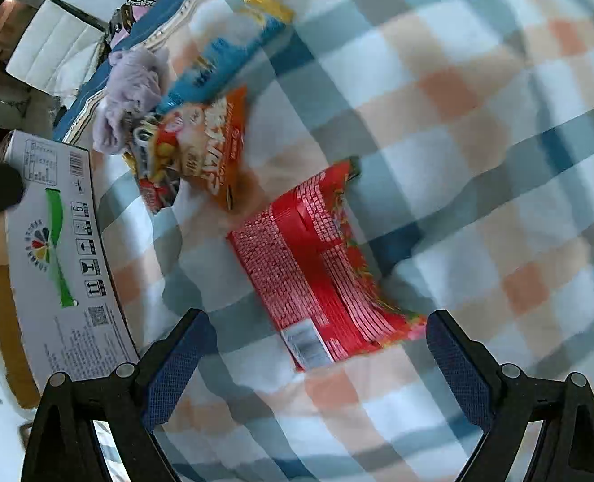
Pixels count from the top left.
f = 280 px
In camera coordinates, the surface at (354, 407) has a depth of 152 mm.
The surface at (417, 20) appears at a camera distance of 114 mm.
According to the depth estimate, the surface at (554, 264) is 115 mm from the camera.
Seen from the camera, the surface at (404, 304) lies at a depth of 139 mm.
